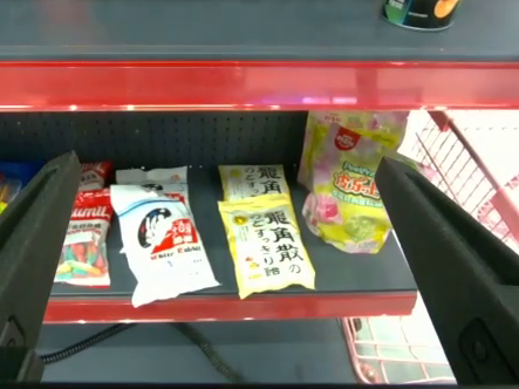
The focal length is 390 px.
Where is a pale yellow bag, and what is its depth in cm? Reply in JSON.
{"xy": [265, 231], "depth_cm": 62.8}
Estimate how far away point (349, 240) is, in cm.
62.3
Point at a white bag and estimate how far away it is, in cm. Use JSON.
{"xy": [162, 243], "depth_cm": 58.4}
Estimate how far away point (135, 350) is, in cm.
86.7
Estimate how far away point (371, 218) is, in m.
0.587
